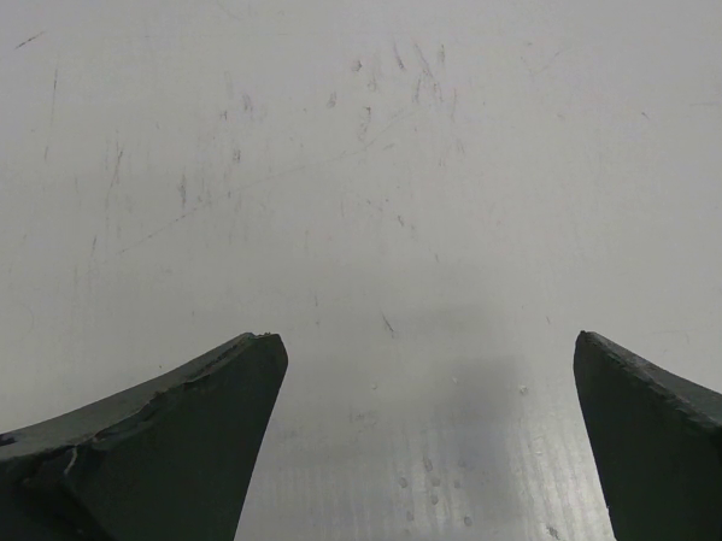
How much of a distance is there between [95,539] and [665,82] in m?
0.284

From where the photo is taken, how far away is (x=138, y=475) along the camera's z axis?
83 mm

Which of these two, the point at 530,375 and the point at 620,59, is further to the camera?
the point at 620,59

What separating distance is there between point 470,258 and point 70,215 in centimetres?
17.2

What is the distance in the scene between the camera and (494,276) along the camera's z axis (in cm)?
21.7

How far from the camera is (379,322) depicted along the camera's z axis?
21.4 centimetres

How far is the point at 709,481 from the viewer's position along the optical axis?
74 millimetres

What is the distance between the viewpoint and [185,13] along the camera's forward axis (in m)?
0.271

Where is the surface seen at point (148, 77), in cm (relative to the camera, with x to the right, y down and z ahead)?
(-9.8, -9.0, 26.0)

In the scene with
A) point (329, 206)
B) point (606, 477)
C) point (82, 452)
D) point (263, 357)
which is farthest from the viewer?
point (329, 206)

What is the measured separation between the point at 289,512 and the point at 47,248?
0.149 m

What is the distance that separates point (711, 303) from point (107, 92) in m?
0.286

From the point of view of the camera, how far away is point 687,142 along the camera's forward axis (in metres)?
0.232

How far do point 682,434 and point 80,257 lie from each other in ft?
0.755

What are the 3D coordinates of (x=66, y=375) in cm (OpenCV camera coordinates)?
(-11.3, 4.1, 21.6)

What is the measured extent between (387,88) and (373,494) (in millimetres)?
179

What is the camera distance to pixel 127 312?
0.731 feet

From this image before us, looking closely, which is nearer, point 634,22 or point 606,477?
point 606,477

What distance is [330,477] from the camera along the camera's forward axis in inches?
7.67

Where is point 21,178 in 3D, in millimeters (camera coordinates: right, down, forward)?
(-147, -40, 248)

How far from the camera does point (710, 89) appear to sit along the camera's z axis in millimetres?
241

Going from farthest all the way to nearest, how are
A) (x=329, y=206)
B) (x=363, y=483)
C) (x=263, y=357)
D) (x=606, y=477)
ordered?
(x=329, y=206)
(x=363, y=483)
(x=263, y=357)
(x=606, y=477)

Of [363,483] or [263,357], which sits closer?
[263,357]
